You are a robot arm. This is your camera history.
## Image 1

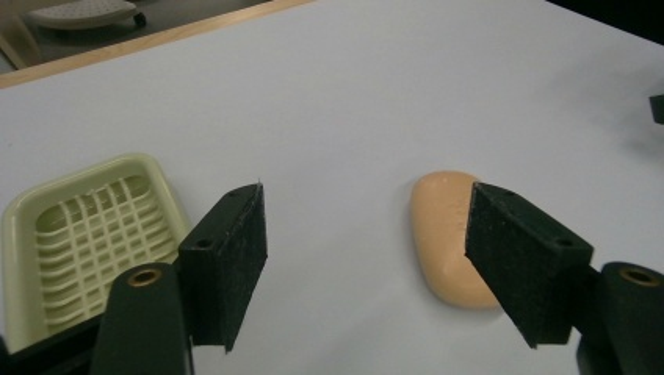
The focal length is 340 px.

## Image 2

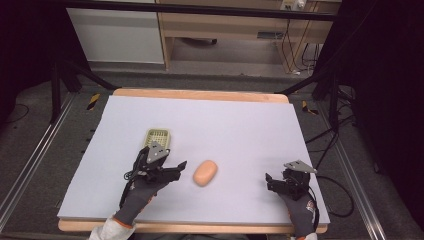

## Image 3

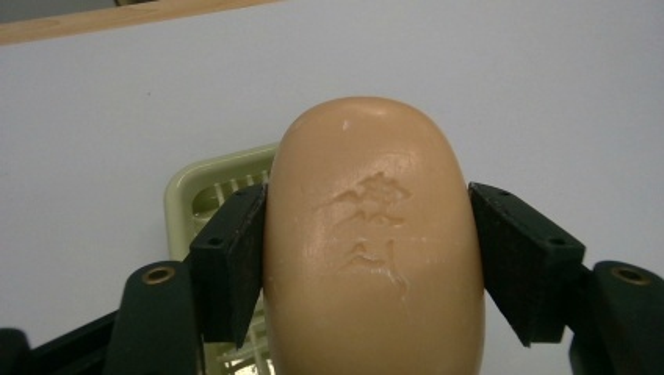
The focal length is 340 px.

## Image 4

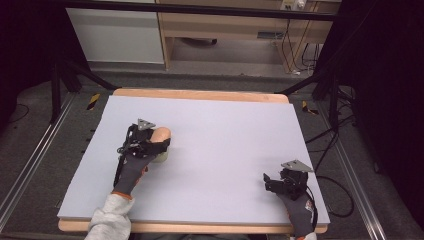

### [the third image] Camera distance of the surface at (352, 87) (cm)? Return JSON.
{"result_cm": 25.5}

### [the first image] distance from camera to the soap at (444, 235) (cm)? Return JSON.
{"result_cm": 19.0}

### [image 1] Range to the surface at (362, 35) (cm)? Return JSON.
{"result_cm": 38.2}

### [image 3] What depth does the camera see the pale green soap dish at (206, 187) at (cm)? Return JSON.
{"result_cm": 17.7}

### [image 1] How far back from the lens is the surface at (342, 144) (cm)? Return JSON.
{"result_cm": 26.8}

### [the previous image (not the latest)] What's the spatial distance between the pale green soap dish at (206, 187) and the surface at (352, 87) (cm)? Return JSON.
{"result_cm": 13.6}

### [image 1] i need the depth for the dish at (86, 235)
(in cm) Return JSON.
{"result_cm": 19.6}

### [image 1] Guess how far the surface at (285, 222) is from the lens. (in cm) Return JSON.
{"result_cm": 22.2}

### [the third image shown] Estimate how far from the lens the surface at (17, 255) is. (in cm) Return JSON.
{"result_cm": 17.4}

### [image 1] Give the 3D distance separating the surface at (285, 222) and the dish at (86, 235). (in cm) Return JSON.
{"result_cm": 11.6}

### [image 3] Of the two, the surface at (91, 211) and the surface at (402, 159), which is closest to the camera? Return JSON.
{"result": "surface at (402, 159)"}

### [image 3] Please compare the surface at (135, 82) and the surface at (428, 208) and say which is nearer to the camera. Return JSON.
{"result": "surface at (428, 208)"}

